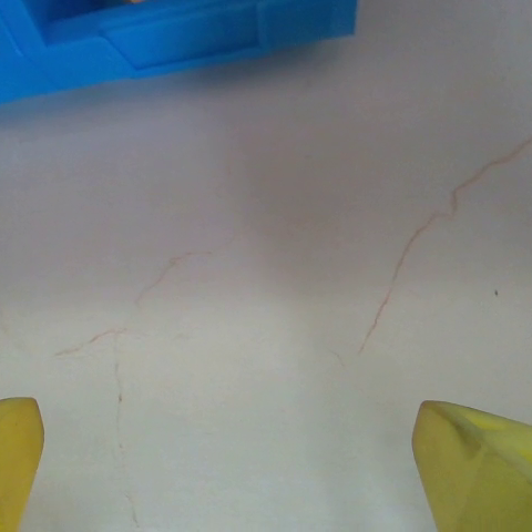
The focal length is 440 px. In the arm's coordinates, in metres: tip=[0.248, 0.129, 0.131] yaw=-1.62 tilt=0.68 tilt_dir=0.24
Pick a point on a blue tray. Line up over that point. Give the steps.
Blue tray: at (43, 44)
Spot straight below the gripper: (282, 381)
Gap right in the image ≈ -0.100 m
Gap up in the image ≈ 0.150 m
Image right, in the arm's axes = (cos(yaw), sin(yaw)) = (cos(-1.62), sin(-1.62)) = (-0.049, -0.999)
Image up, in the arm's axes = (-sin(yaw), cos(yaw)) = (0.999, -0.049)
Move = gap right × image right + gap up × image up = -0.100 × (-0.049, -0.999) + 0.150 × (0.999, -0.049) = (0.155, 0.093) m
Target = tip + move = (0.248, 0.129) + (0.155, 0.093) = (0.403, 0.222) m
Distance to move = √(0.155² + 0.093²) = 0.181 m
Lined up before moving (within 0.02 m)? 0.181 ≥ 0.02, so no
